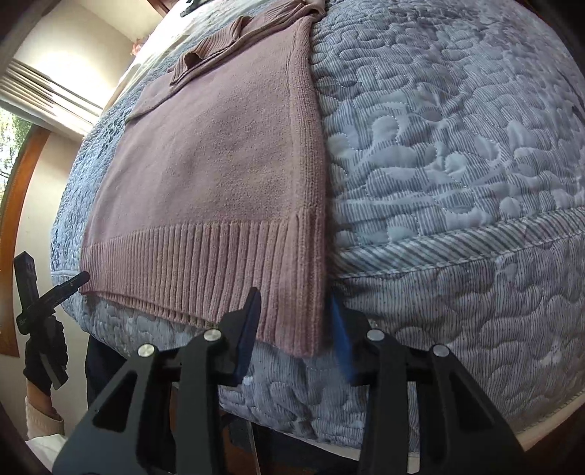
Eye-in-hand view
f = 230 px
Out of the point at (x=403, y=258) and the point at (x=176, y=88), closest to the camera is the point at (x=403, y=258).
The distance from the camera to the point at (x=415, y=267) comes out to 97 millimetres.
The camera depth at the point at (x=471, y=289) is 82 millimetres.
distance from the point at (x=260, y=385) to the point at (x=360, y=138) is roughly 174 millimetres
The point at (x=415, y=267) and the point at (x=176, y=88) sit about 450 millimetres from each other.
